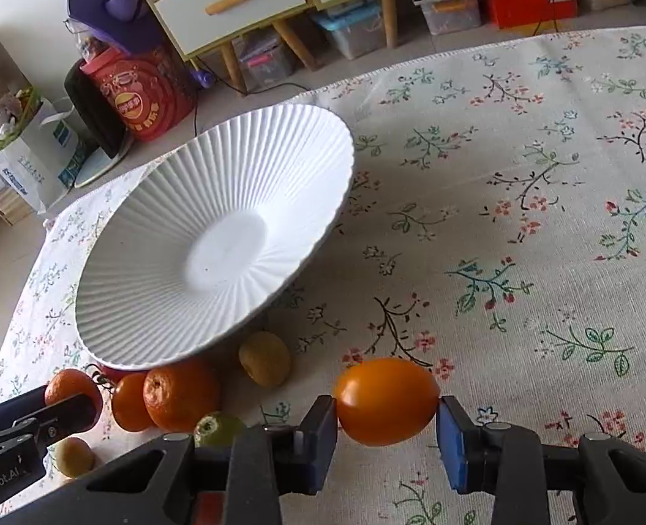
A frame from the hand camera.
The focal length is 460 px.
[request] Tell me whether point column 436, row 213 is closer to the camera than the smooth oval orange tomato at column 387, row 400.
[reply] no
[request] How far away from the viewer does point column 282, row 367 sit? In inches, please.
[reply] 8.5 inches
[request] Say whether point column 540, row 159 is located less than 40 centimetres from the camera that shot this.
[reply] yes
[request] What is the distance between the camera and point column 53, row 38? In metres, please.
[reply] 1.283 metres
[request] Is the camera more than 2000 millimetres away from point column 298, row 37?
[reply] no
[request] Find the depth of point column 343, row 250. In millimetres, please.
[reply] 261 millimetres
